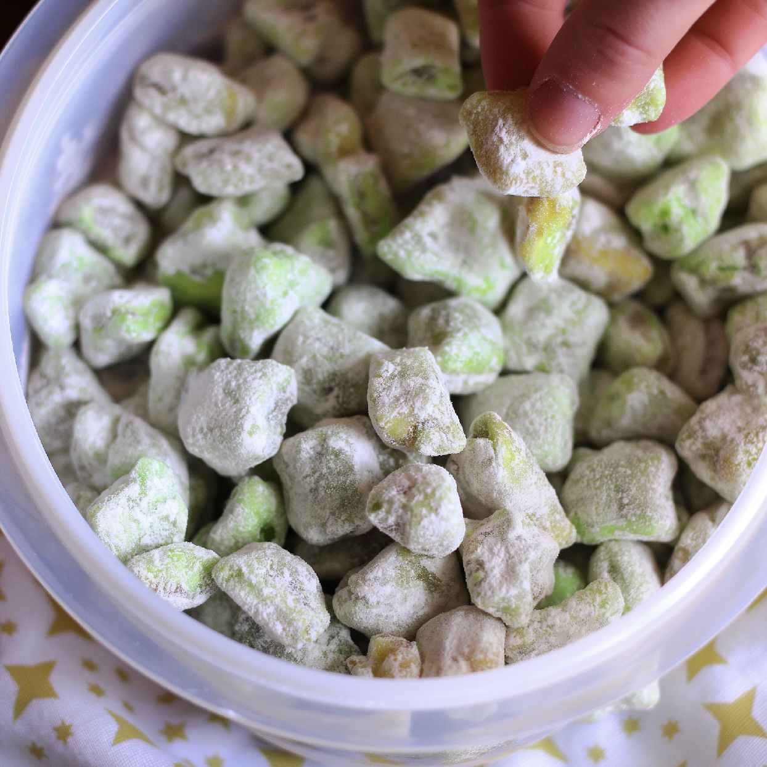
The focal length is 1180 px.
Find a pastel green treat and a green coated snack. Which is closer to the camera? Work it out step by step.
Pastel green treat: pixel (455, 242), depth ≈ 23.3 cm
Green coated snack: pixel (400, 592), depth ≈ 20.4 cm
Comparison: 20.4 < 23.3
Answer: green coated snack
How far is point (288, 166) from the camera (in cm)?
24.2
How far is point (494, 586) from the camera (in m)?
0.198
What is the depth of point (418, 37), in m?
0.244
